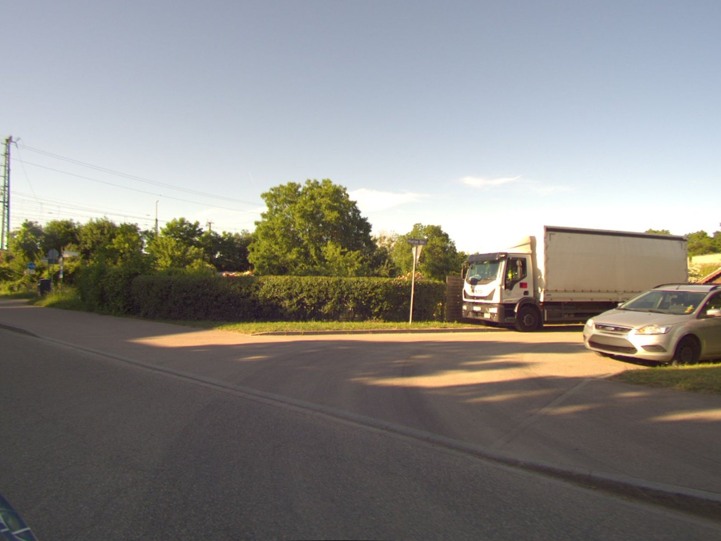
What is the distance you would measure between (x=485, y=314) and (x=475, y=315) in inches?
26.1

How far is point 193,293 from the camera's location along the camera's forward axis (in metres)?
16.6

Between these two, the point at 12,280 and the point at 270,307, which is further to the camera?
the point at 12,280

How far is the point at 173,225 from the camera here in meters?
76.2

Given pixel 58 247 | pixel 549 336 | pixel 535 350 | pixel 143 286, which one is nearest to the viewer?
pixel 535 350

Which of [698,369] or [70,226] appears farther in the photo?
[70,226]

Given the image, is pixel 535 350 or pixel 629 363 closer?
pixel 629 363

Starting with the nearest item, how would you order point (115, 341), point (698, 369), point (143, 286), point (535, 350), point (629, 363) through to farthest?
point (698, 369) → point (629, 363) → point (535, 350) → point (115, 341) → point (143, 286)

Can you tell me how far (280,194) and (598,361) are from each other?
160 ft

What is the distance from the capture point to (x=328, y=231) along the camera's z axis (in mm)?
49809

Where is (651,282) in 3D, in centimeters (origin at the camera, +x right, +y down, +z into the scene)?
(1104, 44, 1763)

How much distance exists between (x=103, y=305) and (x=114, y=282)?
1731mm

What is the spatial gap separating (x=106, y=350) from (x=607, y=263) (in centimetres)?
1656

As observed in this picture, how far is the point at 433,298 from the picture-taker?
17.3m

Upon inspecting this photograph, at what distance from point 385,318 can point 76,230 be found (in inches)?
2418

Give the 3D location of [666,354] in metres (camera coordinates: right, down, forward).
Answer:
(5.24, 1.39, 7.96)

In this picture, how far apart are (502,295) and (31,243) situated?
63.0 metres

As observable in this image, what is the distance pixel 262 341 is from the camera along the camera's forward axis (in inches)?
481

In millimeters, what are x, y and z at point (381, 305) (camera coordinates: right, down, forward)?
(765, 1246, 16662)

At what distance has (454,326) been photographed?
17289mm

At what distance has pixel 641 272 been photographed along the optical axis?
57.6 feet

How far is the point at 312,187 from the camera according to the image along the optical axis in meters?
53.3

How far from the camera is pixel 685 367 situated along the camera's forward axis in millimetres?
7908
